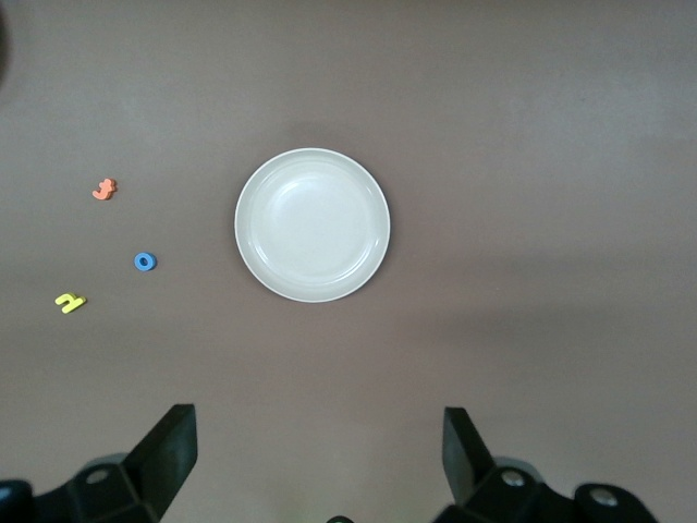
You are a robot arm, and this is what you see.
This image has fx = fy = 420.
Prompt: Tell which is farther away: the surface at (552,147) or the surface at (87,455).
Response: surface at (87,455)

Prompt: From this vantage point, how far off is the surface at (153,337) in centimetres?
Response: 59.4

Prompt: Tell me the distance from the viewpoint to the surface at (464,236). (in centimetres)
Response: 56.8

